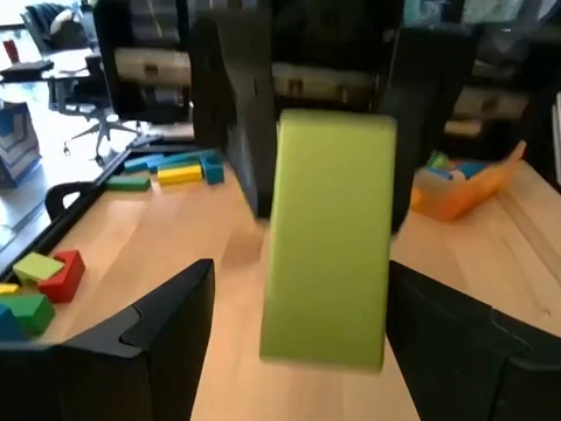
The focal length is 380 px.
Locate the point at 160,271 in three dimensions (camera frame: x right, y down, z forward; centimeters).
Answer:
(-14.8, 7.5, 45.4)

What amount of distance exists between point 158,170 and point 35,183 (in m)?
2.46

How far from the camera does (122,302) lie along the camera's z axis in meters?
0.41

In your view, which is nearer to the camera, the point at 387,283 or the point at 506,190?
the point at 387,283

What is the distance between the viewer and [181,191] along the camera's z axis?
0.62 m

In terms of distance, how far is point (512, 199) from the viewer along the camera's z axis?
0.57 meters

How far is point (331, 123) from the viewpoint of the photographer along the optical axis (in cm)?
9.7

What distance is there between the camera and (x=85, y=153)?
9.687 ft

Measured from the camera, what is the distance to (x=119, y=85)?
6.30 inches

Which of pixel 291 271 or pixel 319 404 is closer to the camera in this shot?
pixel 291 271

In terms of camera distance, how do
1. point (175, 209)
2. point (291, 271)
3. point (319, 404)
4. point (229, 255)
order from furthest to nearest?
1. point (175, 209)
2. point (229, 255)
3. point (319, 404)
4. point (291, 271)

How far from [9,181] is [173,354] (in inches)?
121.81

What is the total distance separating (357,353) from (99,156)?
3204mm

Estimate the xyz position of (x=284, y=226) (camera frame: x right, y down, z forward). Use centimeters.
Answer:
(0.1, 0.4, 9.3)

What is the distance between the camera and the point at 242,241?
0.50 metres

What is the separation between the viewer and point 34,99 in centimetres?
288.9

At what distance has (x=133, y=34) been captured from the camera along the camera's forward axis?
0.15 m

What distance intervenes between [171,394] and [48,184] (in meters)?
2.98

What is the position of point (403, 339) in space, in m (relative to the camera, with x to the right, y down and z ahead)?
(0.029, 0.030, 0.091)

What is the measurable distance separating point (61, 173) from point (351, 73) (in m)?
3.03

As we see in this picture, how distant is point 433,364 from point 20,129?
3.25m

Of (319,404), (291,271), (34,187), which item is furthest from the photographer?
(34,187)

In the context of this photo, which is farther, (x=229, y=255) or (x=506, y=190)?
(x=506, y=190)
